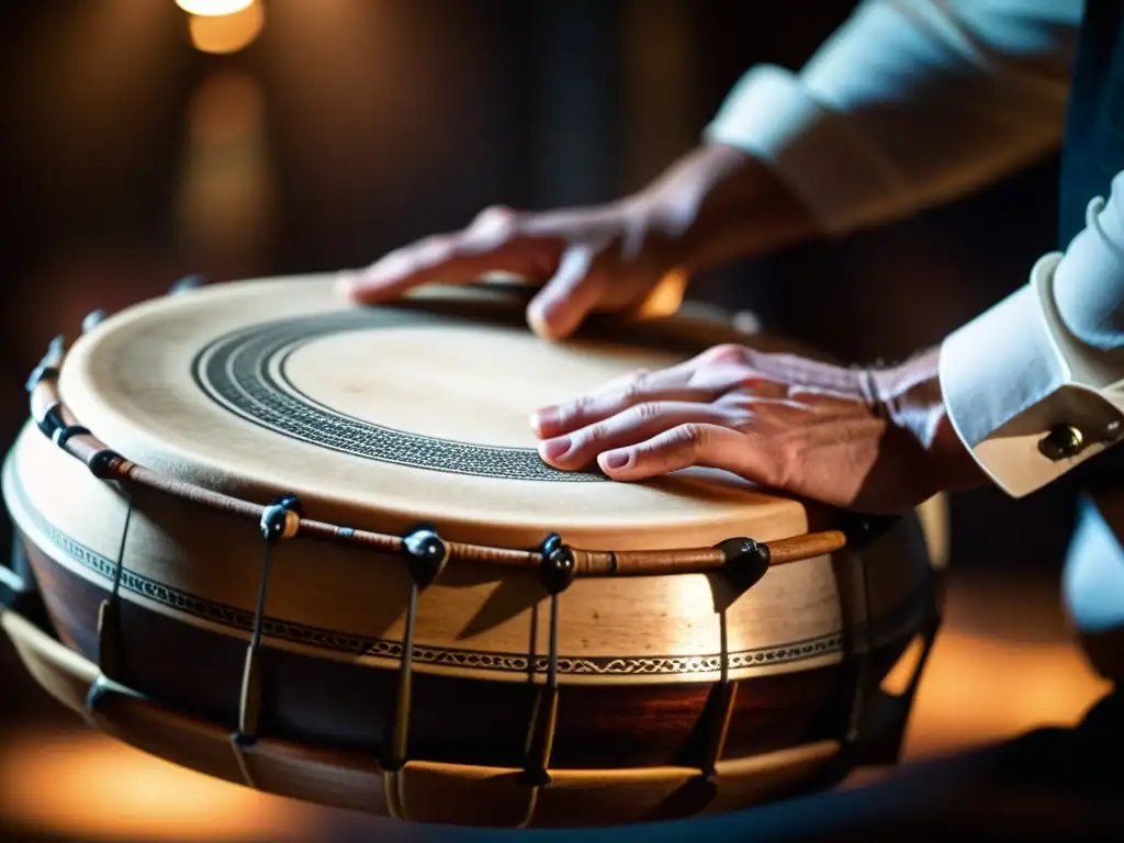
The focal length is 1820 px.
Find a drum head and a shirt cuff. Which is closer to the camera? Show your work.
Drum head: pixel (392, 412), depth ≈ 68.9 cm
Shirt cuff: pixel (807, 150), depth ≈ 88.7 cm
Depths: 68.9 < 88.7
Closer to the camera: drum head
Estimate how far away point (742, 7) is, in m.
1.282
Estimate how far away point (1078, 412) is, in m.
0.676
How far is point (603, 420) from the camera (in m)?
0.667
